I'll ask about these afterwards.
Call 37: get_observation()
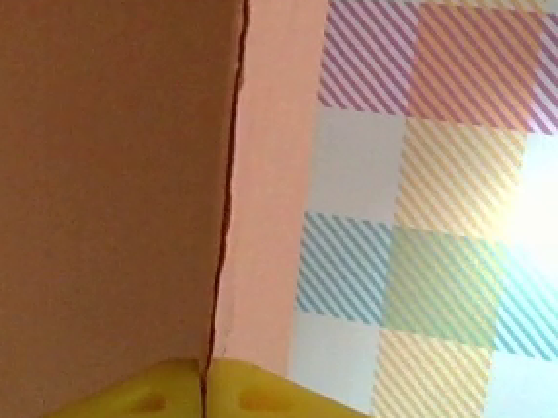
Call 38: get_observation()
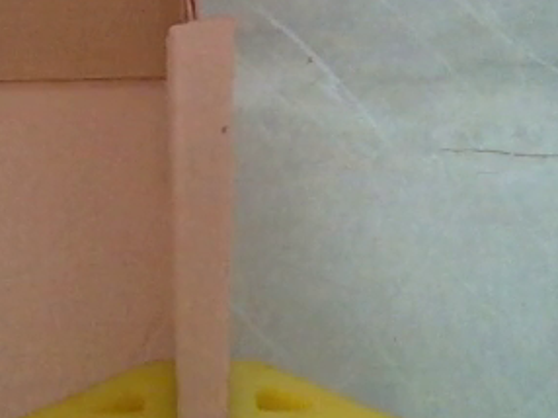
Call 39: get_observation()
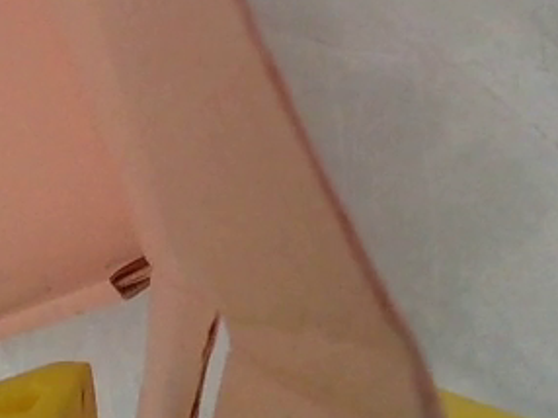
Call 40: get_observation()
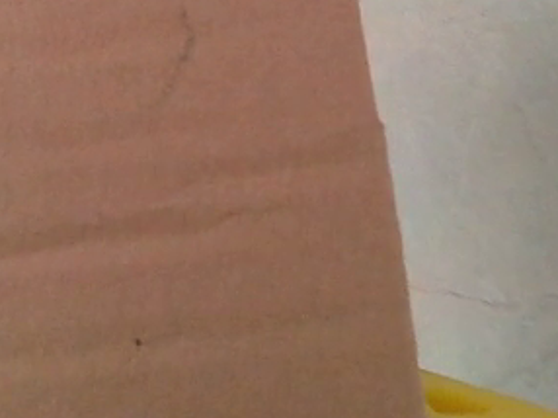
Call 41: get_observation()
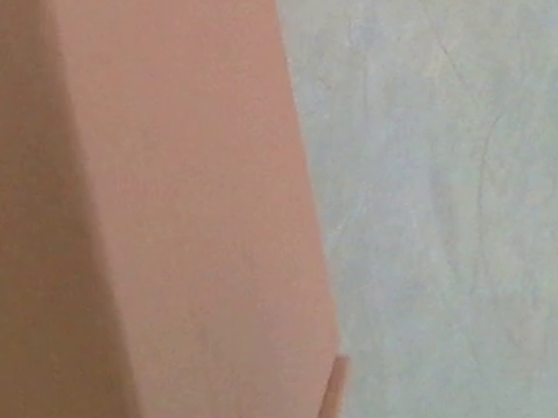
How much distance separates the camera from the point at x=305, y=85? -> 21.9 centimeters
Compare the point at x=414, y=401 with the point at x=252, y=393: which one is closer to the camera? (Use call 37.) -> the point at x=252, y=393
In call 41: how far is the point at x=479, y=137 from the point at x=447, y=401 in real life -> 9.1 centimeters
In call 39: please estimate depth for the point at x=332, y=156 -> 20.7 centimeters
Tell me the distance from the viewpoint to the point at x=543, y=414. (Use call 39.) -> 20.9 centimeters
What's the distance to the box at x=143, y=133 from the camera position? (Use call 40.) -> 6.5 centimeters
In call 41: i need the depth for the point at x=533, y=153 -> 31.2 centimeters
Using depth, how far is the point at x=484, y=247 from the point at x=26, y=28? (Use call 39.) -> 13.9 centimeters
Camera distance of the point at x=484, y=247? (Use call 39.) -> 20.5 centimeters
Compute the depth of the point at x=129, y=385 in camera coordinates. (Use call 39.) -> 22.2 centimeters
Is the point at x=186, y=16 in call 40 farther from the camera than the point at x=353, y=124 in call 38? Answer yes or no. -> no
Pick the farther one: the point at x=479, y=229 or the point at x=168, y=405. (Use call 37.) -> the point at x=479, y=229
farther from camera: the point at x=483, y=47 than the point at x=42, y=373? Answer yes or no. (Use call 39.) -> yes
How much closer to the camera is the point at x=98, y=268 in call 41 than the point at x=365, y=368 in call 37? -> 59.5 centimeters
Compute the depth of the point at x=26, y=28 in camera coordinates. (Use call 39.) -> 21.2 centimeters
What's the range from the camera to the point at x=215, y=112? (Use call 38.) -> 7.3 centimeters
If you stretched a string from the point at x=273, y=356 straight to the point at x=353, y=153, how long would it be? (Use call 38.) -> 3.2 centimeters
